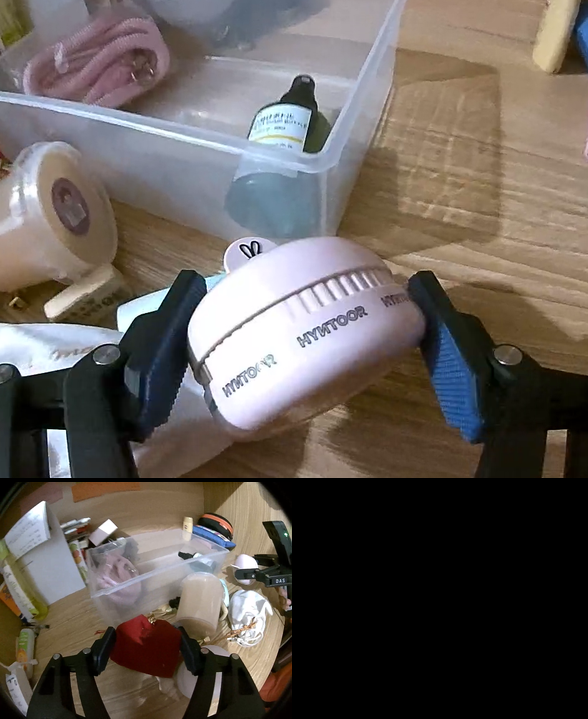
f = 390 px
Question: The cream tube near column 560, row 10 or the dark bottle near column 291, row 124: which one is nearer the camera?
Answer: The dark bottle.

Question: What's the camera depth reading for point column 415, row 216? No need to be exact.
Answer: ~18 centimeters.

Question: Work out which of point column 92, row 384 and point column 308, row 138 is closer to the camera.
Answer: Point column 92, row 384.

